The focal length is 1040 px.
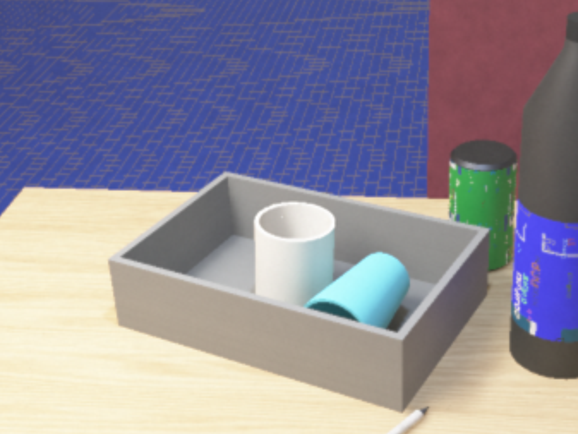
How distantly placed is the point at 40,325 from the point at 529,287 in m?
0.469

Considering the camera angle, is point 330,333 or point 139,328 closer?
point 330,333

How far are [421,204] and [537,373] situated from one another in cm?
33.0

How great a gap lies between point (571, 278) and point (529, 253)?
0.041 m

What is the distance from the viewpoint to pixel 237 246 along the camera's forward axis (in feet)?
3.697

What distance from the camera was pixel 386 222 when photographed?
1.035 m

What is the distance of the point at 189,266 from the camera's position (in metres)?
1.086

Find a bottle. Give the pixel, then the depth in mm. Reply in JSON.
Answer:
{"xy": [571, 208], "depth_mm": 820}

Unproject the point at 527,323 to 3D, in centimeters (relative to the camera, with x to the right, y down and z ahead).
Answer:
(20.6, 9.2, 89.3)

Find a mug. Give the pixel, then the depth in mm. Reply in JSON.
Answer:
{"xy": [294, 259], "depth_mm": 950}

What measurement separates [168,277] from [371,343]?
20.3 centimetres

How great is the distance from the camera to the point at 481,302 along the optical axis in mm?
1009

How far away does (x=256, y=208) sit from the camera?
111.5 centimetres

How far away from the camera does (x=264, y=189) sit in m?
1.097

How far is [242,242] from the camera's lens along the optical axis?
1133mm

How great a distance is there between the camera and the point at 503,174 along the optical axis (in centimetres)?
100.4

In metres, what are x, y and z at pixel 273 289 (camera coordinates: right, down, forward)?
(-0.014, 0.067, 0.971)

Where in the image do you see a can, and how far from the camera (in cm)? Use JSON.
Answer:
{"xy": [486, 192], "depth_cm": 101.0}
